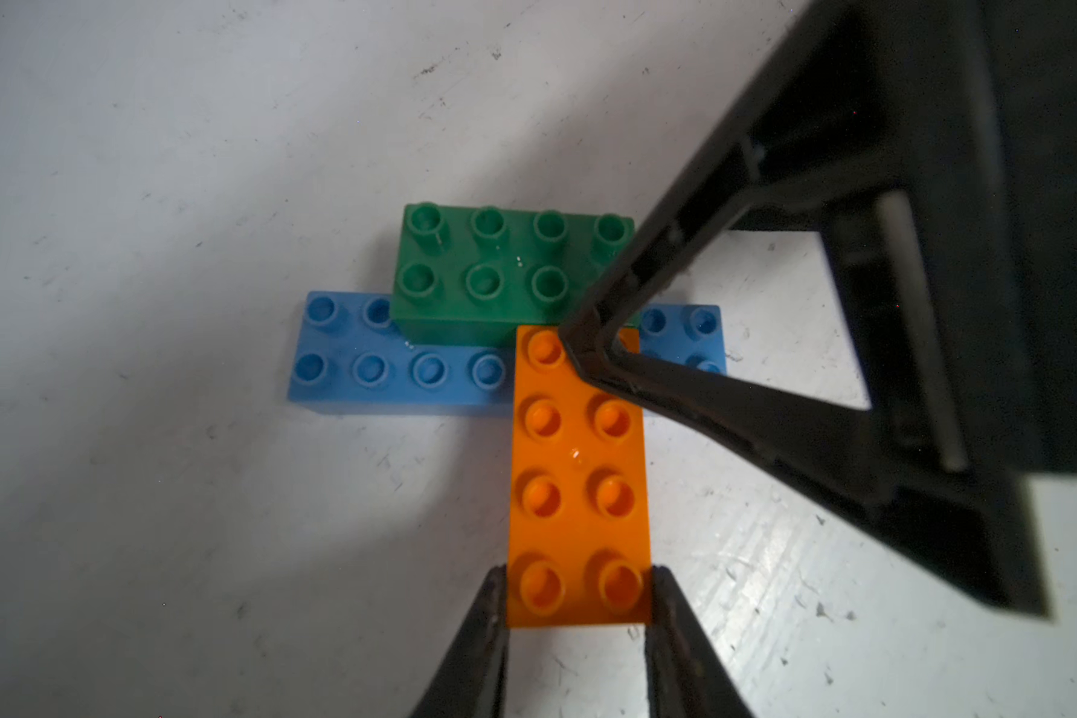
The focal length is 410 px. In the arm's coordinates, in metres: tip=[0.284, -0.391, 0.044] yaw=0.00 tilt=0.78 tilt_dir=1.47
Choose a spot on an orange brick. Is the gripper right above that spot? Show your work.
Orange brick: at (578, 478)
Spot straight below the gripper: (577, 584)
Error right in the picture ~ -0.001 m
Error up in the picture ~ 0.022 m
Picture right, in the arm's axes = (cos(yaw), sin(yaw)) = (cos(0.00), sin(0.00)) = (1.000, 0.000)
Picture up, in the arm's axes = (-sin(yaw), cos(yaw)) = (0.000, 1.000)
Move = error right * picture right + error up * picture up = -0.001 * (1.000, 0.000) + 0.022 * (0.000, 1.000) = (-0.001, 0.022) m
Target = tip + move = (0.284, -0.391) + (-0.001, 0.022) = (0.283, -0.369) m
Distance to move = sqrt((-0.001)**2 + 0.022**2) = 0.022 m
Lined up (within 0.02 m)? 0.022 >= 0.02, so no
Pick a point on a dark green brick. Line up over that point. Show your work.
Dark green brick: at (502, 270)
Spot straight below the gripper: (577, 584)
Error right in the picture ~ -0.020 m
Error up in the picture ~ 0.070 m
Picture right, in the arm's axes = (cos(yaw), sin(yaw)) = (cos(0.00), sin(0.00)) = (1.000, 0.000)
Picture up, in the arm's axes = (-sin(yaw), cos(yaw)) = (0.000, 1.000)
Move = error right * picture right + error up * picture up = -0.020 * (1.000, 0.000) + 0.070 * (0.000, 1.000) = (-0.020, 0.070) m
Target = tip + move = (0.284, -0.391) + (-0.020, 0.070) = (0.264, -0.321) m
Distance to move = sqrt((-0.020)**2 + 0.070**2) = 0.073 m
Already lined up (within 0.02 m)? 0.073 >= 0.02, so no
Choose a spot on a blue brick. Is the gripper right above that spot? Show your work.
Blue brick: at (388, 370)
Spot straight below the gripper: (577, 584)
Error right in the picture ~ -0.050 m
Error up in the picture ~ 0.048 m
Picture right, in the arm's axes = (cos(yaw), sin(yaw)) = (cos(0.00), sin(0.00)) = (1.000, 0.000)
Picture up, in the arm's axes = (-sin(yaw), cos(yaw)) = (0.000, 1.000)
Move = error right * picture right + error up * picture up = -0.050 * (1.000, 0.000) + 0.048 * (0.000, 1.000) = (-0.050, 0.048) m
Target = tip + move = (0.284, -0.391) + (-0.050, 0.048) = (0.234, -0.343) m
Distance to move = sqrt((-0.050)**2 + 0.048**2) = 0.069 m
Lined up (within 0.02 m)? 0.069 >= 0.02, so no
